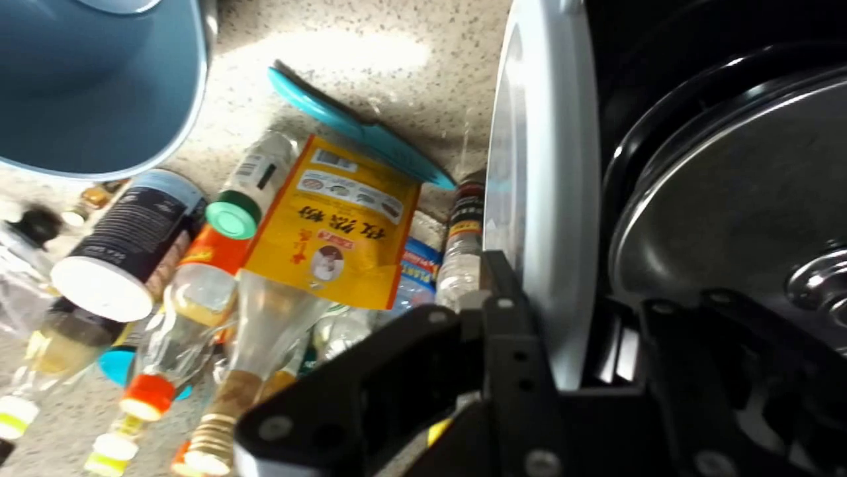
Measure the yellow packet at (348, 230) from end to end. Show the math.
True span ≈ 11.6 cm
Opposite edges: (275, 200), (402, 253)
Span in the image = √((402 - 275)² + (253 - 200)²) = 138 px
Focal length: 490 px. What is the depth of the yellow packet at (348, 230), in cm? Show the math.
Distance from the camera = focal length · true span / span in the image = 490 · 11.6 / 138 = 41.2 cm
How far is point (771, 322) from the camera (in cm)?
11.3
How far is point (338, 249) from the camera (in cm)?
39.4
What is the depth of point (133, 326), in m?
0.525
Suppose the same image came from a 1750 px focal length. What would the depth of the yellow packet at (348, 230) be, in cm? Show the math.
Distance from the camera = focal length · true span / span in the image = 1750 · 11.6 / 138 = 147.1 cm
